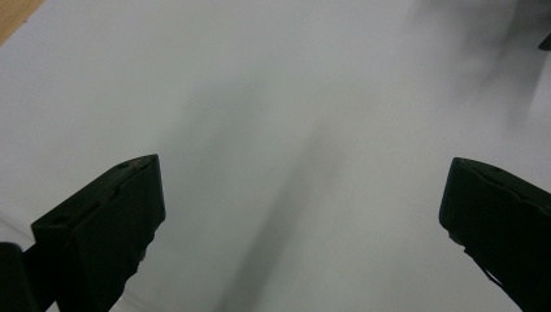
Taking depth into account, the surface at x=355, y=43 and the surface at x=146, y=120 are 19.6cm apart.
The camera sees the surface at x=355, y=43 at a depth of 25.7cm.
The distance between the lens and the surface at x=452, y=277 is 20.2cm.
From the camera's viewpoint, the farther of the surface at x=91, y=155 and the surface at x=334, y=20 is the surface at x=334, y=20.
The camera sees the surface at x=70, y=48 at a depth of 24.9cm.
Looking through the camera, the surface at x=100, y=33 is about 25.4cm away.
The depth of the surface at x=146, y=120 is 23.1cm.
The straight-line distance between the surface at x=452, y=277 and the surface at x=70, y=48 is 36.3cm.
